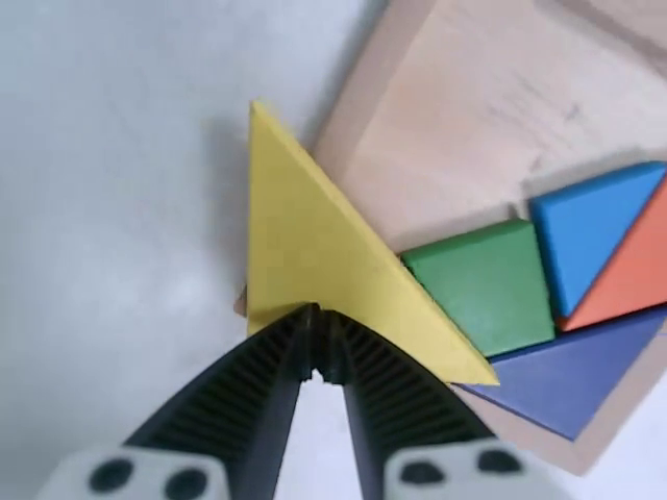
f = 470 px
Camera-to-spot at pixel column 394, row 149 range?
Answer:
0.124 meters from the camera.
distance from camera to the spot at pixel column 405, row 272?
Answer:
I'd estimate 0.123 meters.
Does the camera see the spot at pixel column 289, row 200 from a shorter distance than the spot at pixel column 43, row 383? Return a boolean.
Answer:
True
Say the depth of the spot at pixel column 188, row 356.
Answer:
It's about 0.138 meters away.
So is the spot at pixel column 300, row 116 further from the camera than 0.19 meters, would you say? Return a boolean.
Answer:
False
What's the camera depth reading for the spot at pixel column 558, row 330?
Answer:
The camera is 0.134 meters from the spot at pixel column 558, row 330.
Q: distance between the spot at pixel column 188, row 356 and the spot at pixel column 43, row 383?
Answer:
Approximately 0.044 meters.
